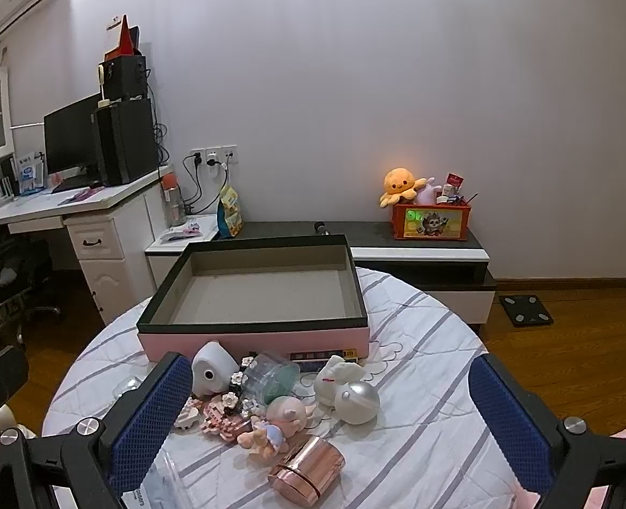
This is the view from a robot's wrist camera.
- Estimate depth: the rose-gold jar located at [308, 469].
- 0.2 m
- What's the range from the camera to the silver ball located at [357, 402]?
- 0.3 m
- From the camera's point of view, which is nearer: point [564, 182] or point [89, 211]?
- Point [89, 211]
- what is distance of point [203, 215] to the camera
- 1.6 m
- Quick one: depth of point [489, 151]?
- 1.4 m
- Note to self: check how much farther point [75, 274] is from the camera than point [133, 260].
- 0.7 m
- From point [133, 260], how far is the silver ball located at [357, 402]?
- 1.3 m
